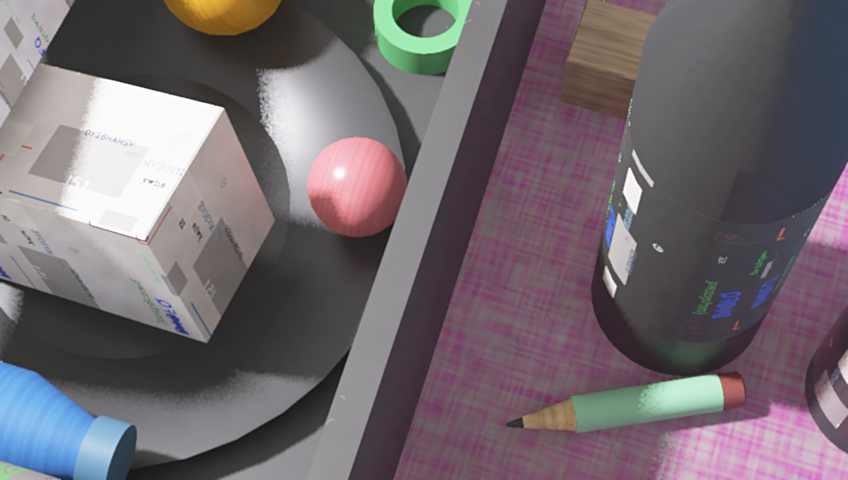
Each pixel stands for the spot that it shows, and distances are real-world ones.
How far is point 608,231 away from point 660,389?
7.8 cm

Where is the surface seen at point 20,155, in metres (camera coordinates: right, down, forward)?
(-0.157, -0.033, 0.543)

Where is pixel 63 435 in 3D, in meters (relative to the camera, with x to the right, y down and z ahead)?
(-0.139, 0.075, 0.536)

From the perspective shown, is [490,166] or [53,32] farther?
[490,166]

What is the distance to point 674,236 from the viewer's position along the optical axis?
48.9 centimetres

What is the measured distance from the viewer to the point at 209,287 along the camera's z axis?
0.564 meters

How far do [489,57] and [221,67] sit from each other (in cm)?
17.5

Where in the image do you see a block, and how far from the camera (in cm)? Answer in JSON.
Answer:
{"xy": [605, 58], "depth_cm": 62.7}

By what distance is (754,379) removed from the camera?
599 millimetres

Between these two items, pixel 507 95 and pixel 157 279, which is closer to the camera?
pixel 157 279

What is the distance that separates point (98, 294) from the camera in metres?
0.578

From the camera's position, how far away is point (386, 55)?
0.665 m

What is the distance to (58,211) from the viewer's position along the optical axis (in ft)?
1.718

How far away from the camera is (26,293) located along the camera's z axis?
61.6cm

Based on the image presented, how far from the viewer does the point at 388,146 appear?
0.630 metres

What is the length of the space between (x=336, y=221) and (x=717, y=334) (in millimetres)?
163

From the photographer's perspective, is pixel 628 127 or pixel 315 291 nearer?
pixel 628 127

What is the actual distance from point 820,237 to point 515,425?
0.166 meters
